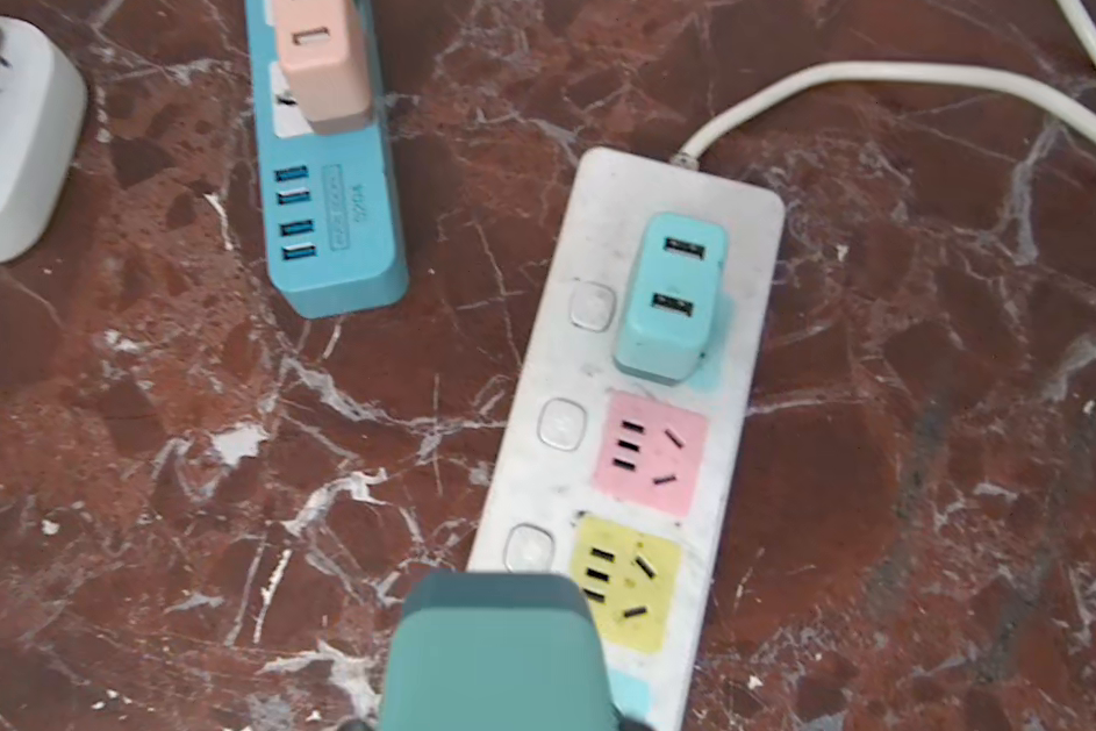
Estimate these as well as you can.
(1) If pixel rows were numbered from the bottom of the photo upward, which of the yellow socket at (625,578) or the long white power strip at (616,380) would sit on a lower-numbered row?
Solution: the yellow socket
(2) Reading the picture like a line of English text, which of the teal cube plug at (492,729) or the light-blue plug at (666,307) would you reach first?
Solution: the teal cube plug
